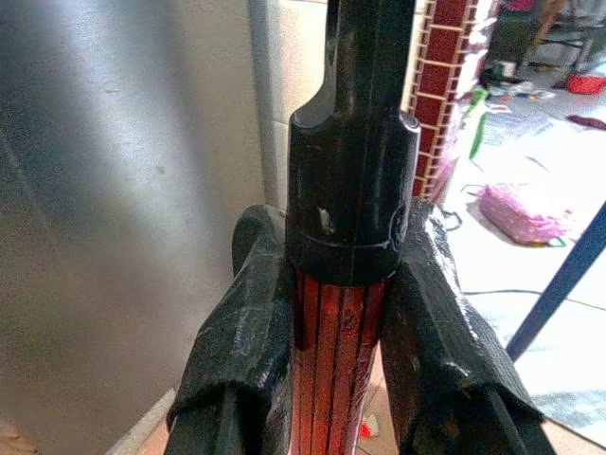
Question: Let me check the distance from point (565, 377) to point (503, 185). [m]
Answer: Approximately 0.651m.

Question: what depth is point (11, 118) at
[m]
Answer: Approximately 0.400m.

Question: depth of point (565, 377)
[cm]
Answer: Approximately 88.2cm.

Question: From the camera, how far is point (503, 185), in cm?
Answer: Approximately 130.3cm.

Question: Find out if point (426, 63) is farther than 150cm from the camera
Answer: No.

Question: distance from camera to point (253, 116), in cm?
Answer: Approximately 73.9cm.

